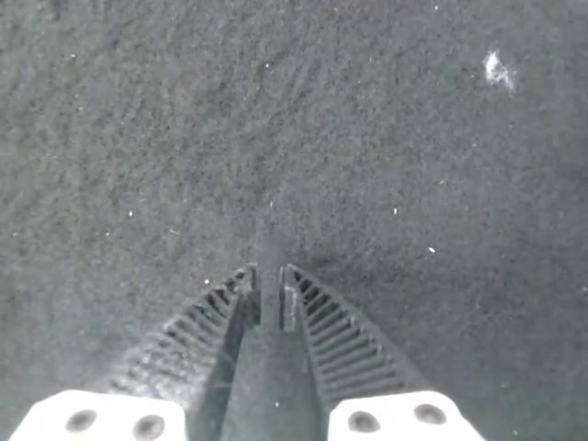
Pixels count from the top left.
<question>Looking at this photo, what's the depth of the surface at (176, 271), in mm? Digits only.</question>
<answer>142</answer>
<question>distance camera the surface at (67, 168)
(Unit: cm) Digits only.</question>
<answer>15</answer>
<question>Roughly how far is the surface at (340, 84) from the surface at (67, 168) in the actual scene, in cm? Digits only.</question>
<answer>10</answer>
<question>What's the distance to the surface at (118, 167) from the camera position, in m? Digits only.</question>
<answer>0.15</answer>
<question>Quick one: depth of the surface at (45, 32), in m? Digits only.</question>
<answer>0.15</answer>
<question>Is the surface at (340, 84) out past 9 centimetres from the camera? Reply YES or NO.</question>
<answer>YES</answer>
